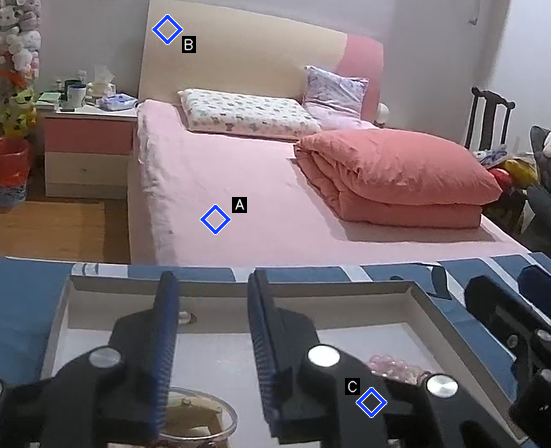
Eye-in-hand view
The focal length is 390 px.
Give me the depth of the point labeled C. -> 0.07 m
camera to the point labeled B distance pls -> 1.80 m
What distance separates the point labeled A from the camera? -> 1.10 m
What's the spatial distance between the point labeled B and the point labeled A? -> 1.28 m
